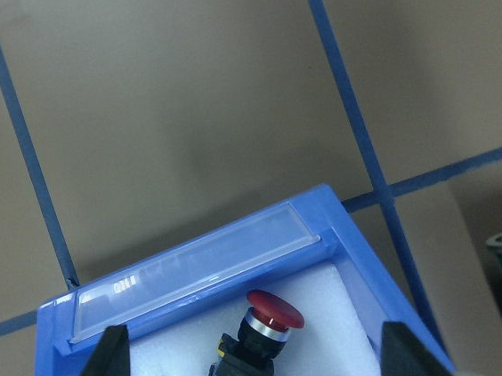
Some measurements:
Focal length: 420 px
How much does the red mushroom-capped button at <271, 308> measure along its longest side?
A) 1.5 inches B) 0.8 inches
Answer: A) 1.5 inches
